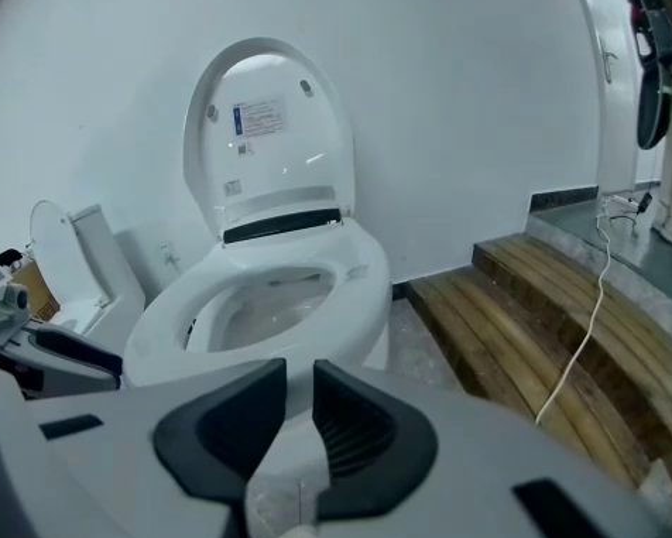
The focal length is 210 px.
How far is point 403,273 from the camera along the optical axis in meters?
0.909

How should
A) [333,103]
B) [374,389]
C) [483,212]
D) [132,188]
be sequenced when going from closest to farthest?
[374,389], [333,103], [132,188], [483,212]

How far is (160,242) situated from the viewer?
2.092 ft

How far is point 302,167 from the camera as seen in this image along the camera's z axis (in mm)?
508

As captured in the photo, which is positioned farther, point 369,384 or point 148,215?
point 148,215

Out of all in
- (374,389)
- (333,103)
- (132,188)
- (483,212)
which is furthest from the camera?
(483,212)

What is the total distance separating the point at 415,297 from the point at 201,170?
879mm

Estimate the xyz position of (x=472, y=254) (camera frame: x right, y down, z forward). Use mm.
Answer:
(639, -59, 940)

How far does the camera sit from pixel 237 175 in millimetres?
491

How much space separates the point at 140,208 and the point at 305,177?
2.076ft

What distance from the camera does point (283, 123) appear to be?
467mm

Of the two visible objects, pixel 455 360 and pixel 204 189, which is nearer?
pixel 204 189

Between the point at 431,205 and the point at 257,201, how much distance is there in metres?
0.633

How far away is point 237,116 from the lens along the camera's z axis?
0.443 metres

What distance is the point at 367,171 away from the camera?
0.675m

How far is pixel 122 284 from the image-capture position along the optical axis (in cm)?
53.1

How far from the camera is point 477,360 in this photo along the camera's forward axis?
566mm

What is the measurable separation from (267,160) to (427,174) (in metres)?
0.558

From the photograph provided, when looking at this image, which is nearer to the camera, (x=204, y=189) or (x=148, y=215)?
(x=204, y=189)

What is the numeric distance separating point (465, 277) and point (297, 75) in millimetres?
962

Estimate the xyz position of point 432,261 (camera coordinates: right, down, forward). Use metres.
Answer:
(0.421, -0.028, 0.911)

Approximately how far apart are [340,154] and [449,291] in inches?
26.45

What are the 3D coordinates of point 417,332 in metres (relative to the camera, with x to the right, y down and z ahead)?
(0.312, 0.241, 0.797)
